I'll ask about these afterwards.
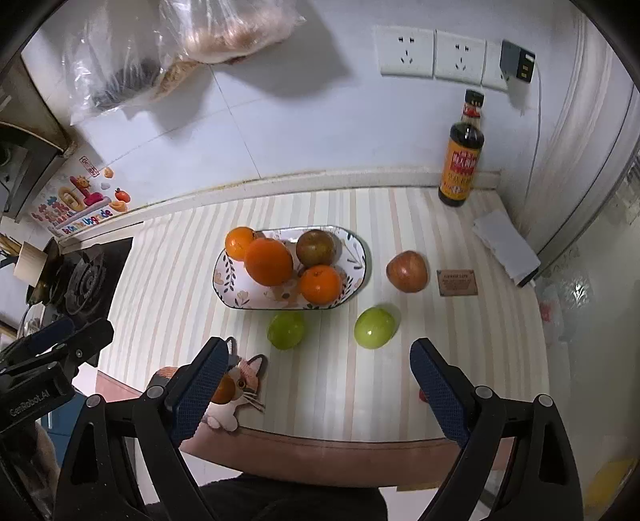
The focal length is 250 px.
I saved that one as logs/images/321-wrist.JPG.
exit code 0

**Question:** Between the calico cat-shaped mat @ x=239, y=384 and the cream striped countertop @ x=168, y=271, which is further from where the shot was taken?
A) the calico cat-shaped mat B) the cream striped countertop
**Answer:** B)

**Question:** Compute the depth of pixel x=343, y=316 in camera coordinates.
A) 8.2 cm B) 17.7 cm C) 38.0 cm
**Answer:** C)

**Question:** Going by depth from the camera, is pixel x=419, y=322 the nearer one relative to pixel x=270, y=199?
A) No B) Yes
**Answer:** B)

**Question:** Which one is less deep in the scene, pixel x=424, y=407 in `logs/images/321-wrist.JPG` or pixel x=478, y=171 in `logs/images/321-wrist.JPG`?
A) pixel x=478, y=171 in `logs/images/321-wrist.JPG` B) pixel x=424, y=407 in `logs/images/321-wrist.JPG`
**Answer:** B)

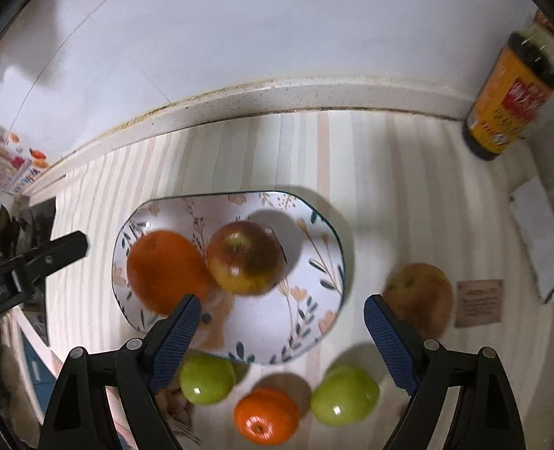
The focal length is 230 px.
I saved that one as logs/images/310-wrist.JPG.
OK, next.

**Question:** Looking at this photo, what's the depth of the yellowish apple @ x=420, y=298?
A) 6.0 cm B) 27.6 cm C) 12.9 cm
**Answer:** C)

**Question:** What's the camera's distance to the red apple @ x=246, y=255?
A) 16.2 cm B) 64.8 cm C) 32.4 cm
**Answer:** A)

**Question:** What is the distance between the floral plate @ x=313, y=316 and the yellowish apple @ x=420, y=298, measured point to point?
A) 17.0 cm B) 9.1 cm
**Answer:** B)

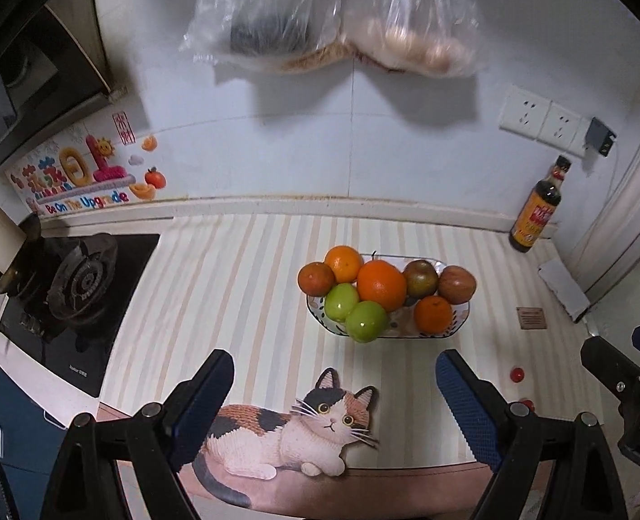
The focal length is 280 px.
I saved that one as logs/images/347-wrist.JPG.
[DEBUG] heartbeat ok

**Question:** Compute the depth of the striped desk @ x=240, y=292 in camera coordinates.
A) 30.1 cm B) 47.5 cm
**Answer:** B)

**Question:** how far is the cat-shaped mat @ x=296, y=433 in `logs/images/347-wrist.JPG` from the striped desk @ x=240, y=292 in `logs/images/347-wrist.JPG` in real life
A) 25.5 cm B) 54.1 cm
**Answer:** A)

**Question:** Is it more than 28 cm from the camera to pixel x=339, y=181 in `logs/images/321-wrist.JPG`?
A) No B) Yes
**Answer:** B)

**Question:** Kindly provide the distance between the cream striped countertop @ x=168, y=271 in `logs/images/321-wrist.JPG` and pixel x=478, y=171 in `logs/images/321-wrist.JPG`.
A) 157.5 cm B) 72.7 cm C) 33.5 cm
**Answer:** B)

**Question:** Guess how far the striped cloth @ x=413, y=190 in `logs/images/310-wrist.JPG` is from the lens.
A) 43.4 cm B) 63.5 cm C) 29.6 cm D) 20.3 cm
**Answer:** D)

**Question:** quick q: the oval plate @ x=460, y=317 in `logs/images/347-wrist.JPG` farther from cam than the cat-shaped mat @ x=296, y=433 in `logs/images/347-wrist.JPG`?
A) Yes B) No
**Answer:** A)

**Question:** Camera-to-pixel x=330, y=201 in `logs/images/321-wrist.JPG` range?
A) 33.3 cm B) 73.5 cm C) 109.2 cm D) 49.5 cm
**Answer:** D)

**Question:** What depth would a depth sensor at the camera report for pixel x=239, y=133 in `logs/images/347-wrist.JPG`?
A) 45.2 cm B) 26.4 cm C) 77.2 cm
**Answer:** A)

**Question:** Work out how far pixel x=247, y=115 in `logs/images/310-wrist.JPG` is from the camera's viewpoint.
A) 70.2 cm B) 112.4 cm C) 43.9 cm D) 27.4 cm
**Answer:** D)

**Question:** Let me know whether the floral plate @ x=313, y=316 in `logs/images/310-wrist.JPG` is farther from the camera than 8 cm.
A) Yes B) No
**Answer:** A)

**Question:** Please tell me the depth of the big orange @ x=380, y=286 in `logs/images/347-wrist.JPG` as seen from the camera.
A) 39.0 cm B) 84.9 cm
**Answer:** A)

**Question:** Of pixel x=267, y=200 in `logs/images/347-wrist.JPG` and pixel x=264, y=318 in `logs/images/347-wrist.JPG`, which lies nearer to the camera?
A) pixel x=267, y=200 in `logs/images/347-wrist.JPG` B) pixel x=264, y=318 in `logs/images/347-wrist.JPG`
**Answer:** B)

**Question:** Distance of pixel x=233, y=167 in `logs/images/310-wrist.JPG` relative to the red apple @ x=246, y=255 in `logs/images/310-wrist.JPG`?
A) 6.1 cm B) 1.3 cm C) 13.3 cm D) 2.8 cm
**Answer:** C)

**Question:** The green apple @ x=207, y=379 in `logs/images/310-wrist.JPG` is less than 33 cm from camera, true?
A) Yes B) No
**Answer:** A)

